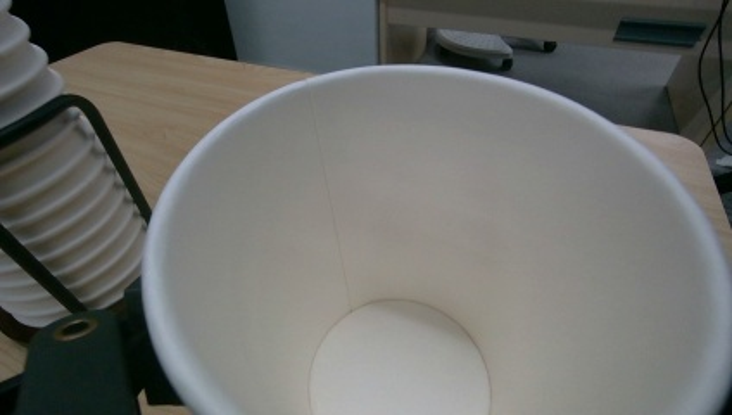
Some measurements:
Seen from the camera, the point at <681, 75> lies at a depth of 1.50 meters.
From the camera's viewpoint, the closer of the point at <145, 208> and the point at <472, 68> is the point at <145, 208>.
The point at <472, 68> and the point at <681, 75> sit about 0.85 meters from each other.
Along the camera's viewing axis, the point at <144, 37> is 1.26 meters out.
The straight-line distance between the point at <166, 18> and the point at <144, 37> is 0.11 meters.
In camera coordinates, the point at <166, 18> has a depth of 1.31 meters.
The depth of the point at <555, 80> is 1.75 meters.
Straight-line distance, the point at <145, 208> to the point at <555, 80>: 1.92 meters.
